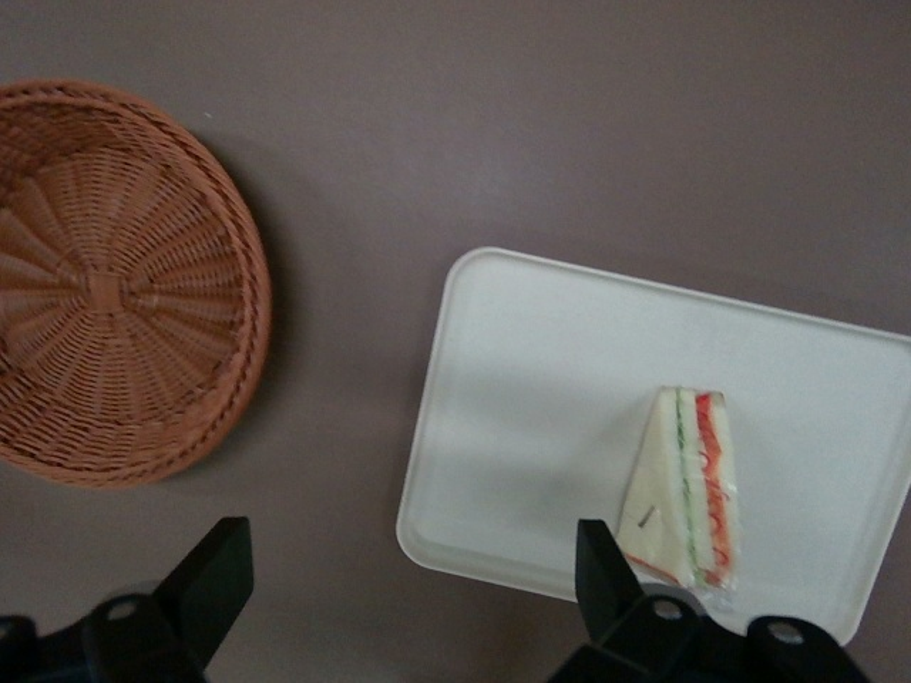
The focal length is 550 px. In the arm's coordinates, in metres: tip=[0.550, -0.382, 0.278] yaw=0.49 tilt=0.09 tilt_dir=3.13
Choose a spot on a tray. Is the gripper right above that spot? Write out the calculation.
Tray: at (551, 359)
Going straight down, the gripper lands at: (469, 372)
Gap right in the picture ≈ 0.064 m
Gap up in the picture ≈ 0.010 m
Picture right, in the arm's axes = (cos(yaw), sin(yaw)) = (cos(0.49), sin(0.49)) = (0.882, 0.471)
Picture up, in the arm's axes = (-sin(yaw), cos(yaw)) = (-0.471, 0.882)
Move = gap right × picture right + gap up × picture up = 0.064 × (0.882, 0.471) + 0.010 × (-0.471, 0.882) = (0.052, 0.039) m
New position = tip + move = (0.550, -0.382) + (0.052, 0.039) = (0.602, -0.343) m
Length of the move = √(0.052² + 0.039²) = 0.065 m
Lined up (within 0.02 m)? 0.065 ≥ 0.02, so no
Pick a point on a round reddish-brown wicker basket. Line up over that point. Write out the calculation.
Round reddish-brown wicker basket: at (134, 276)
Going straight down, the gripper lands at: (469, 372)
Gap right in the picture ≈ -0.259 m
Gap up in the picture ≈ 0.077 m
Picture right, in the arm's axes = (cos(yaw), sin(yaw)) = (cos(0.49), sin(0.49)) = (0.882, 0.471)
Picture up, in the arm's axes = (-sin(yaw), cos(yaw)) = (-0.471, 0.882)
Move = gap right × picture right + gap up × picture up = -0.259 × (0.882, 0.471) + 0.077 × (-0.471, 0.882) = (-0.265, -0.054) m
New position = tip + move = (0.550, -0.382) + (-0.265, -0.054) = (0.285, -0.436) m
Length of the move = √((-0.265)² + (-0.054)²) = 0.270 m
Lined up already (within 0.02 m)? 0.270 ≥ 0.02, so no
